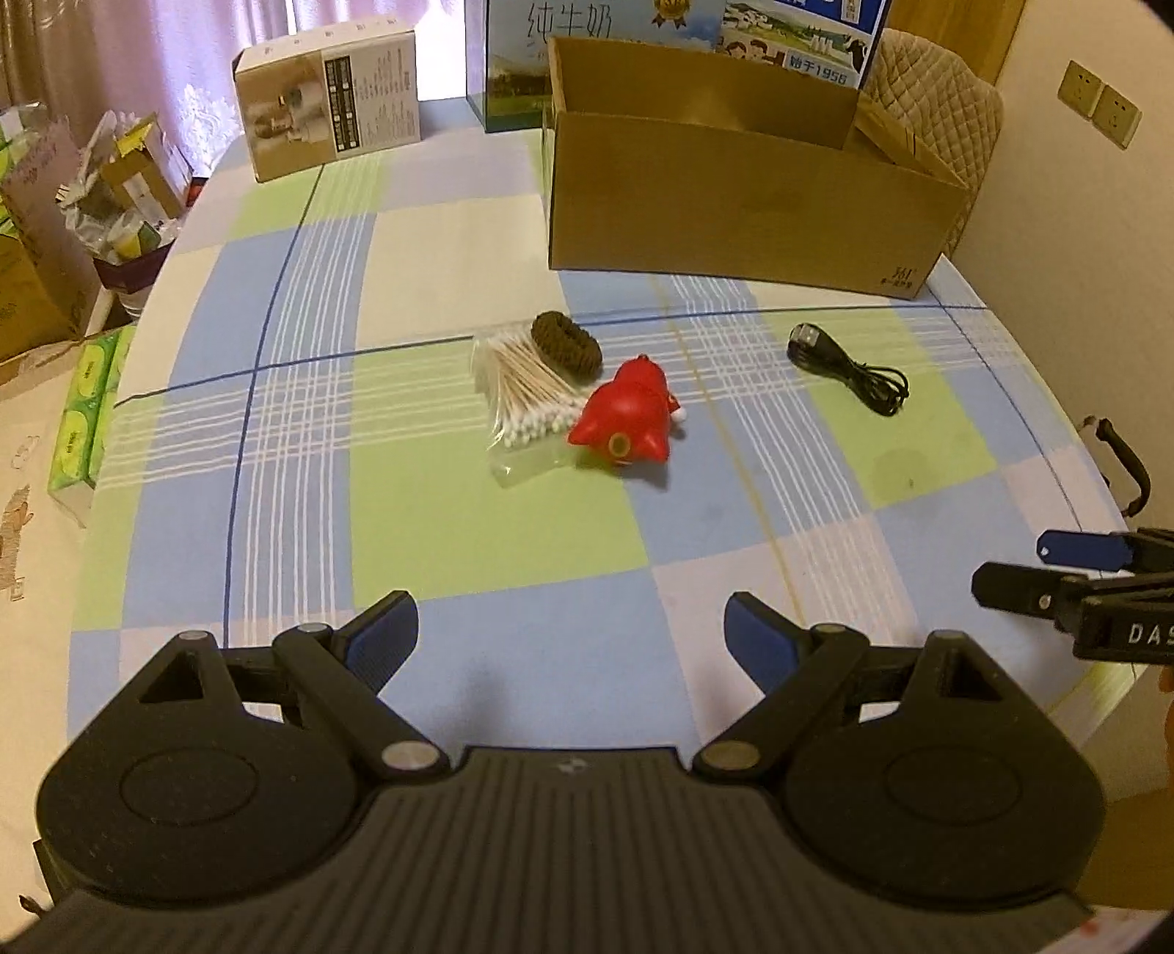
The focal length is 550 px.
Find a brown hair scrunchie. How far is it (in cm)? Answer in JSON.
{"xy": [566, 344], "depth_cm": 31.0}
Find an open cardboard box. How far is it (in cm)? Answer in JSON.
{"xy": [734, 197], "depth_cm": 33.0}
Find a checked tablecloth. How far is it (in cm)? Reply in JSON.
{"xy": [469, 514], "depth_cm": 27.5}
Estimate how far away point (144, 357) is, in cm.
31.5
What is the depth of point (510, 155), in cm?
48.1
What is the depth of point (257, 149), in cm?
40.8
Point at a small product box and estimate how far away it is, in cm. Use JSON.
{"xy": [331, 103], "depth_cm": 40.8}
